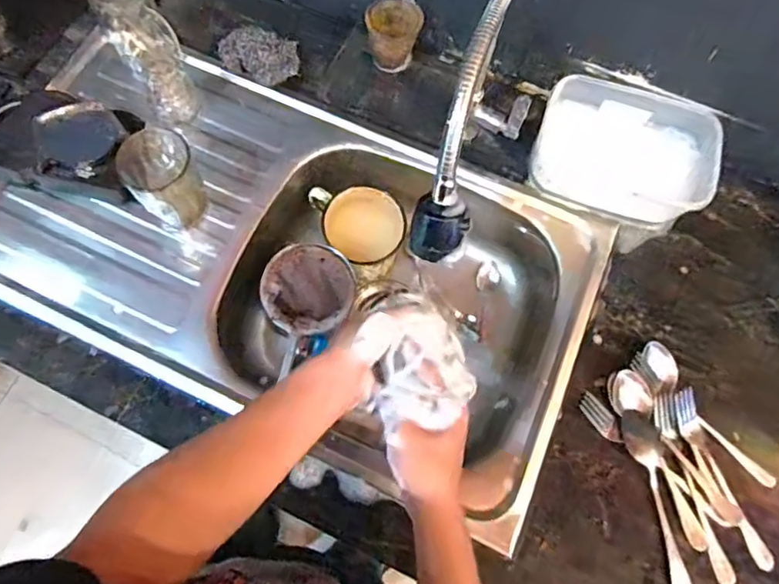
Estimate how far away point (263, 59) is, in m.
0.75
